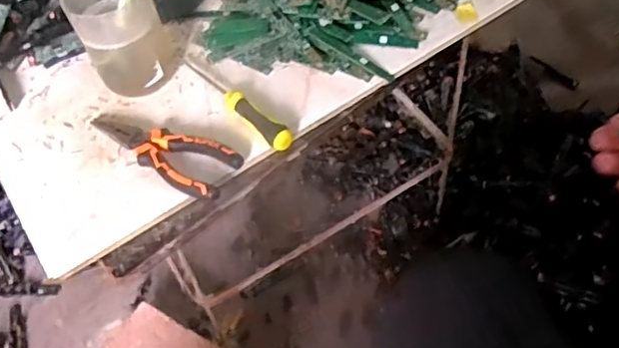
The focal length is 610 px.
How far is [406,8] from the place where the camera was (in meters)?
0.607

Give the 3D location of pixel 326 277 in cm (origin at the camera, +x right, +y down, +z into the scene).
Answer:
(2.7, 16.1, 93.1)

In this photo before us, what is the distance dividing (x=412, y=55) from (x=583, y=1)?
732 millimetres

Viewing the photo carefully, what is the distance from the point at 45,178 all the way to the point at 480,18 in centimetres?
43.5

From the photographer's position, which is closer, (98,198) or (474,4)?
(98,198)

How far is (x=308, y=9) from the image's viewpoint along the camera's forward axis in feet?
1.938

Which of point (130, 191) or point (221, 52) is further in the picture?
point (221, 52)

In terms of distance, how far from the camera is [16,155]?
54.0cm

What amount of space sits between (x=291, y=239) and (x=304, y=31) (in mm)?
463

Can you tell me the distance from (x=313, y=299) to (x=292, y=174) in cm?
22.4

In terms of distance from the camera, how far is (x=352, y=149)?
3.443ft

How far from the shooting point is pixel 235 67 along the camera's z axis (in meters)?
0.586

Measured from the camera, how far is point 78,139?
550mm

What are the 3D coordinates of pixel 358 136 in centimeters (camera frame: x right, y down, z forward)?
(8.5, -6.5, 106.0)

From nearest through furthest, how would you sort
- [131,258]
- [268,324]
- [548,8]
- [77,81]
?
1. [131,258]
2. [77,81]
3. [268,324]
4. [548,8]

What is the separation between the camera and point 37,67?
603 millimetres

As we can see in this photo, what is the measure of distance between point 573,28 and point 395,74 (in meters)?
0.710

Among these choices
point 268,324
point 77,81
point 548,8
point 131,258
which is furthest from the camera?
point 548,8

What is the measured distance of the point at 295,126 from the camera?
0.540m

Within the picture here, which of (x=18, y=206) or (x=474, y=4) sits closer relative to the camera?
(x=18, y=206)

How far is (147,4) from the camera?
1.745ft

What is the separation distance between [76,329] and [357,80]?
0.620 meters

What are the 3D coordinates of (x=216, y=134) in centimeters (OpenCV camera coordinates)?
(-8.4, -3.6, 54.6)
